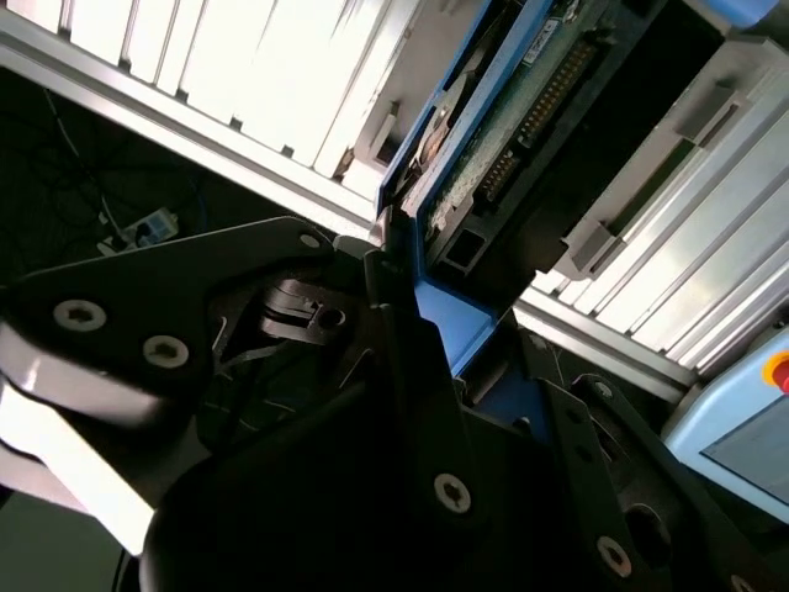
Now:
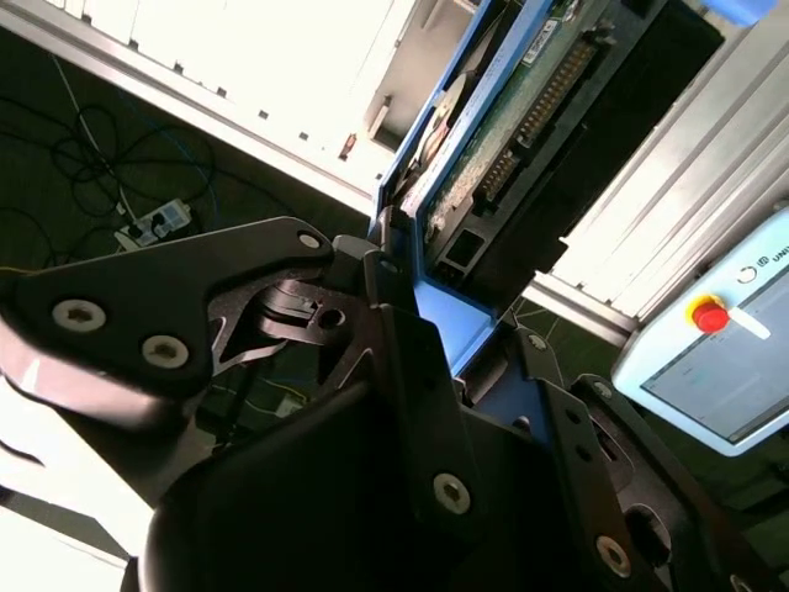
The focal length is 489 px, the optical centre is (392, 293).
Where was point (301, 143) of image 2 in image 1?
[290, 164]
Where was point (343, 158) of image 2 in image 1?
[338, 179]
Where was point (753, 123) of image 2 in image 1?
out of view
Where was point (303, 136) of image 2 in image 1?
[288, 150]
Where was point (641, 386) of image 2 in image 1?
[701, 452]
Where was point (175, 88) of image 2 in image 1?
[122, 91]
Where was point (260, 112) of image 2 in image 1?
[232, 122]
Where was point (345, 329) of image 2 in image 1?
moved
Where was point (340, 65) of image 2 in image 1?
[334, 62]
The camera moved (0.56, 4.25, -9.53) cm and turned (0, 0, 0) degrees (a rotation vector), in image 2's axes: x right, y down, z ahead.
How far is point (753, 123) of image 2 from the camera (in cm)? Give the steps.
In image 1: out of view, so can't triangulate
Depth by eye ~ 42.9 cm
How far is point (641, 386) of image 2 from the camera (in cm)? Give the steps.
In image 1: (701, 452)
Lens distortion: small
Without the rotation = (701, 452) rotated by (0, 0, 0) degrees = (701, 452)
Shift in y = 452 - 386 = 66 px
Pixels from centre = 452 - 293 = 159 px
Depth = (focal length * move down - pixels from centre * move ahead) / shift = (489 * 4.25 - 159 * (-9.53)) / 66 = (2078.25 - (-1515.27)) / 66 = 3593.52 / 66 = 54.4 cm
